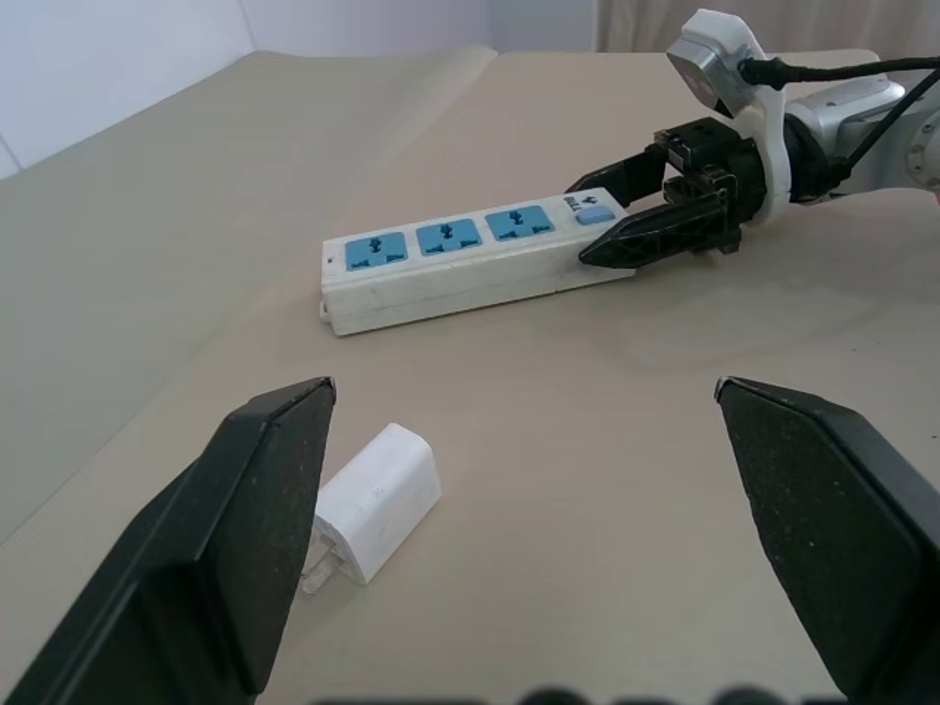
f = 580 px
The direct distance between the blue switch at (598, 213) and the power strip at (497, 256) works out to 66 mm.
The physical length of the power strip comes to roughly 154 mm.
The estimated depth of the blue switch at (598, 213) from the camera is 325 mm.
